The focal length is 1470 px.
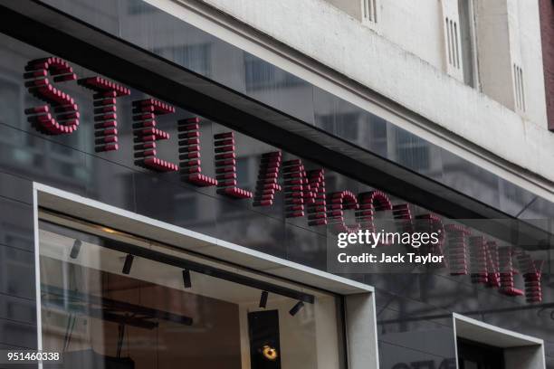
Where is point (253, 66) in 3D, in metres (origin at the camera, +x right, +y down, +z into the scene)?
(-0.24, -1.18, 14.70)

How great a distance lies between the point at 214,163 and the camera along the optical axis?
14.6 metres

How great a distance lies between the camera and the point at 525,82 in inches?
862

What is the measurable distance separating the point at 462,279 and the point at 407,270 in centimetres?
154

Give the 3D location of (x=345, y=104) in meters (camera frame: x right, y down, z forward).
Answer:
(0.76, -0.89, 16.31)

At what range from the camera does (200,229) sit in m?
14.2

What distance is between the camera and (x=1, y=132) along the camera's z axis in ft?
38.9

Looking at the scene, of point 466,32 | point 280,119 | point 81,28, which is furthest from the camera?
point 466,32

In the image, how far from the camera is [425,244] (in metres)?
18.5

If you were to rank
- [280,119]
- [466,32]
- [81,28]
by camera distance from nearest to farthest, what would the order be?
[81,28] → [280,119] → [466,32]

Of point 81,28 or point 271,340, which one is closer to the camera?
point 81,28

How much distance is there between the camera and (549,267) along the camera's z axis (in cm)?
2158

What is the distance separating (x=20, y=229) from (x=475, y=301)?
912 cm

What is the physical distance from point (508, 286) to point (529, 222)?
37.1 inches

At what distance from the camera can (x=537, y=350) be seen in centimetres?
2095

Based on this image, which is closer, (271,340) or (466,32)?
(271,340)

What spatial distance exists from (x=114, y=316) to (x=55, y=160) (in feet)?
5.92

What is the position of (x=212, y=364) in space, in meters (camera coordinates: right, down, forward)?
(-0.66, 1.82, 14.96)

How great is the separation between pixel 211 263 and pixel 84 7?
11.9ft

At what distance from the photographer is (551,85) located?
22875 millimetres

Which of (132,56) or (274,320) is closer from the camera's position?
(132,56)

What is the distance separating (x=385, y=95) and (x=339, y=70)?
1068 millimetres

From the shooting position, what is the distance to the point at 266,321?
15.8 meters
